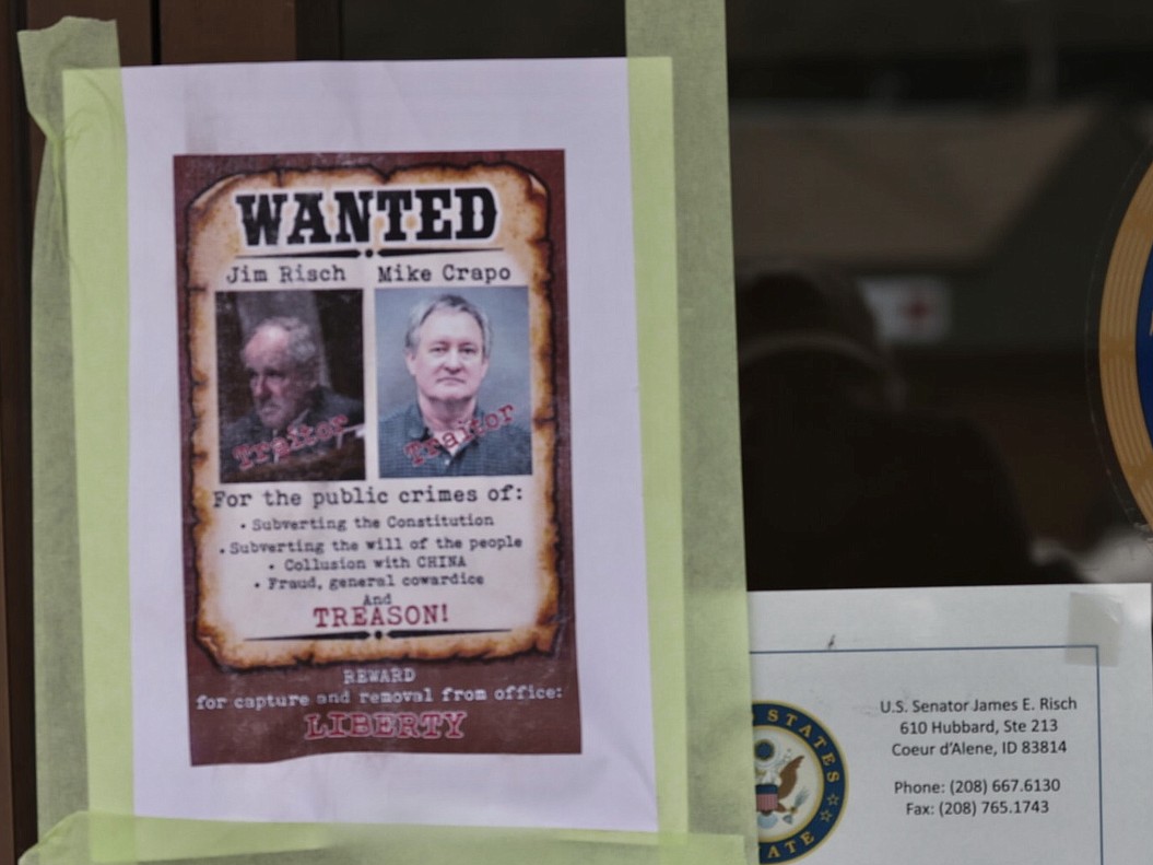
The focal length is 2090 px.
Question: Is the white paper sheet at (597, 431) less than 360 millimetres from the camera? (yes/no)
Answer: no

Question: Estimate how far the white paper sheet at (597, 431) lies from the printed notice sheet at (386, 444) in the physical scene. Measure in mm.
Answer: 76 millimetres

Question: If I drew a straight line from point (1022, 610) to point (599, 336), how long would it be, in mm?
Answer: 184 millimetres

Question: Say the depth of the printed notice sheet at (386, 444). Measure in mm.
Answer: 752 millimetres

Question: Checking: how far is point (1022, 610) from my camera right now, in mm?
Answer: 764 millimetres

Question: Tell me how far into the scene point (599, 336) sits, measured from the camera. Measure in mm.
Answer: 754 millimetres

